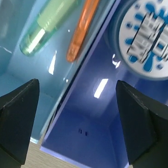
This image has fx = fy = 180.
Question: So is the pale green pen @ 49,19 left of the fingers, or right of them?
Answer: left

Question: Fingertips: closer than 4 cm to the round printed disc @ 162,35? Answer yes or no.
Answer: no

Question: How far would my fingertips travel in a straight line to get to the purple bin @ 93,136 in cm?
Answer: 7.1

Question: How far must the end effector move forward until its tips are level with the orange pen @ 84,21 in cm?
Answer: 5.5

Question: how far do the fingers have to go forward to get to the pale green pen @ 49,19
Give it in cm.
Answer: 6.5

